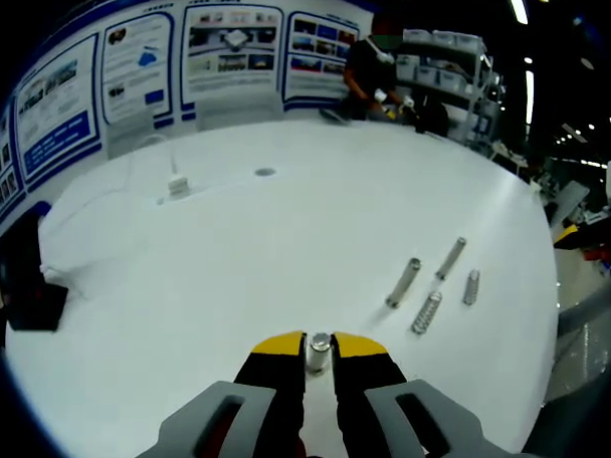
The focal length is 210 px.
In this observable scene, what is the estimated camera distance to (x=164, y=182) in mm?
376

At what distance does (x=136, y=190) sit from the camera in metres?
0.35

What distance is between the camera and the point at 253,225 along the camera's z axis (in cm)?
27.7

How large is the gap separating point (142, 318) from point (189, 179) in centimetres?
31.3

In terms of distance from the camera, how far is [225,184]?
369 millimetres

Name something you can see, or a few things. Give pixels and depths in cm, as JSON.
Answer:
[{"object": "short silver metal pin", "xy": [320, 352], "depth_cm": 10.6}]

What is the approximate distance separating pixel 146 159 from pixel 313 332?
69.7 centimetres

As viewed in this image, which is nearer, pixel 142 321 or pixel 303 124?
pixel 142 321

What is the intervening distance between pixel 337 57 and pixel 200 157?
2.33 meters

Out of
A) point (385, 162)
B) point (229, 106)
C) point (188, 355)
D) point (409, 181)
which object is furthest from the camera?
point (229, 106)

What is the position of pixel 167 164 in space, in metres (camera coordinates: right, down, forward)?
(-0.368, -0.173, 0.462)

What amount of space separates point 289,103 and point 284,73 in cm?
35.0

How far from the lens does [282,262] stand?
0.23 m

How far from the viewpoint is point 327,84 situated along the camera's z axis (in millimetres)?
2039

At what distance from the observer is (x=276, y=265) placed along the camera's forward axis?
22.4 cm

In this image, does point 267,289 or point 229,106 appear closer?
point 267,289

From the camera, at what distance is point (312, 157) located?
0.51m

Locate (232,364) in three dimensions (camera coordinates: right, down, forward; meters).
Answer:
(-0.059, 0.106, 0.137)
